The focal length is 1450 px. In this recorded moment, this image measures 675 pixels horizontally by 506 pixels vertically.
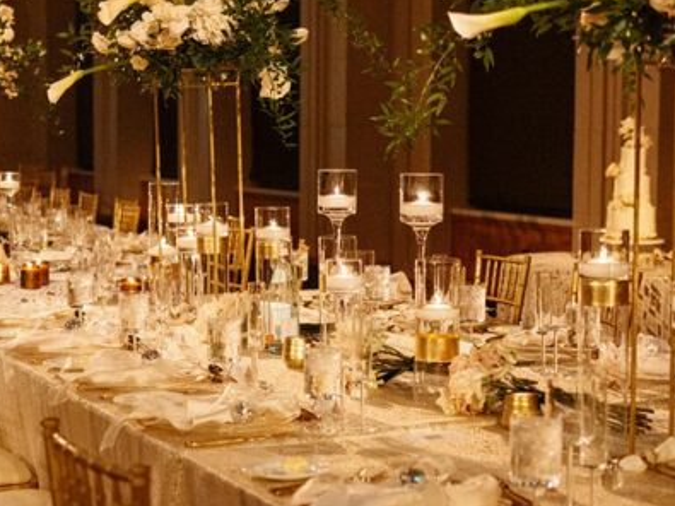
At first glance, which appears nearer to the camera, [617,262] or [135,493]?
[135,493]

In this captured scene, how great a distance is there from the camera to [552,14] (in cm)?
266

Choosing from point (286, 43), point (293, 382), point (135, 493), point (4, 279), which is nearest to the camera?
point (135, 493)

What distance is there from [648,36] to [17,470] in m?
2.40

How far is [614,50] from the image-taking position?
2.59 m

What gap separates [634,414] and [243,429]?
0.82m

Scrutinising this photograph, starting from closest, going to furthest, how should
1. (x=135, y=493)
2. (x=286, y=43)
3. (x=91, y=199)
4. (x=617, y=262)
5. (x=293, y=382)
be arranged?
(x=135, y=493), (x=617, y=262), (x=293, y=382), (x=286, y=43), (x=91, y=199)

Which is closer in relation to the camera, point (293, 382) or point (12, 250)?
point (293, 382)

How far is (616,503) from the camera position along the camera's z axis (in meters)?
2.46

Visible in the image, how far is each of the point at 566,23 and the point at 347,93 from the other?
6323 millimetres

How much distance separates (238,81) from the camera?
176 inches

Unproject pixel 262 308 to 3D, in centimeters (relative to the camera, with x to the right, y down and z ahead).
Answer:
(-20, 15, 396)

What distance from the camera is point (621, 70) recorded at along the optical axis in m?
2.64

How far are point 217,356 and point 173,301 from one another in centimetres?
50

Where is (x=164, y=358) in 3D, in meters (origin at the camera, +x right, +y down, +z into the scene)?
(-0.46, 0.28, 3.93)

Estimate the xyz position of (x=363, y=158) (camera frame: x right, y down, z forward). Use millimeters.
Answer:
(162, -587, 8997)

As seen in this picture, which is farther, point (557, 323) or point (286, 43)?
point (286, 43)

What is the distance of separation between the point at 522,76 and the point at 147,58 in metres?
4.13

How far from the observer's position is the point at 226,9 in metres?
4.39

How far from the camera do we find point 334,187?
4211 mm

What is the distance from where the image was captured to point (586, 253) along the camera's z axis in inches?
116

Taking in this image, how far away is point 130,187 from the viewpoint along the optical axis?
1284 centimetres

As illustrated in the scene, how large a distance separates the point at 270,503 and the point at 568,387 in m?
0.96
